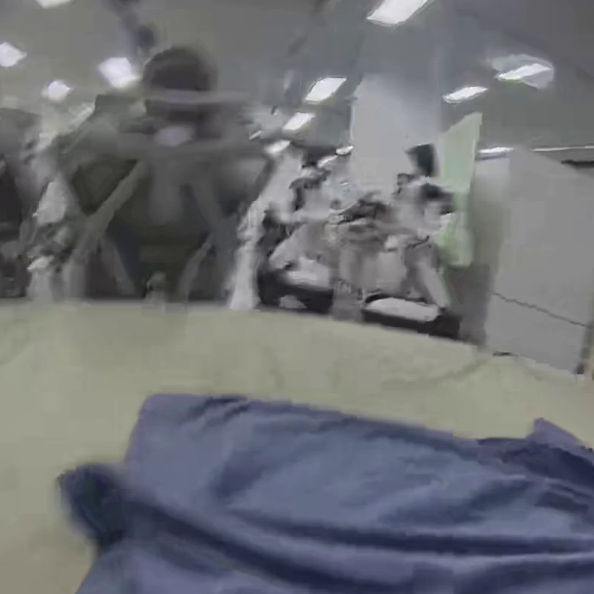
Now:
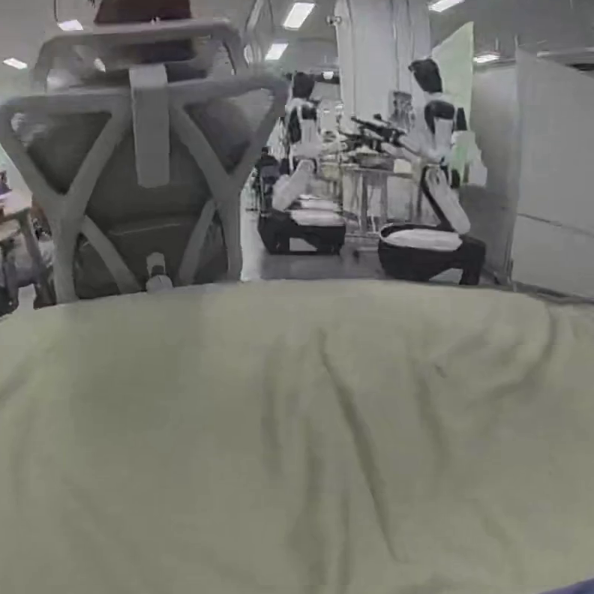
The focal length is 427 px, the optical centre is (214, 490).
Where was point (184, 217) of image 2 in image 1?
[186, 247]
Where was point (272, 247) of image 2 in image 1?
[266, 301]
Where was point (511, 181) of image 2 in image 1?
[492, 264]
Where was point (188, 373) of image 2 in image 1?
[171, 349]
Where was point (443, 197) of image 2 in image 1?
[426, 272]
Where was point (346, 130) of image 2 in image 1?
[349, 202]
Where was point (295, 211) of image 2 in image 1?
[290, 270]
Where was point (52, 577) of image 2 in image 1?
[55, 427]
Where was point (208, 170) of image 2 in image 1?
[210, 214]
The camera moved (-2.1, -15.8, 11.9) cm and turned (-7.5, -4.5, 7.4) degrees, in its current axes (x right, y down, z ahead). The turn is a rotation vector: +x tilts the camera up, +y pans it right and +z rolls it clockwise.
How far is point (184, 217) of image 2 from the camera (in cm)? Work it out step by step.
Match in image 1: (186, 247)
Lens distortion: too large to triangulate
Depth ~ 77.2 cm
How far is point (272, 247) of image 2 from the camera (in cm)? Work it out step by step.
Match in image 1: (266, 301)
Lens distortion: too large to triangulate
Depth ~ 304.8 cm
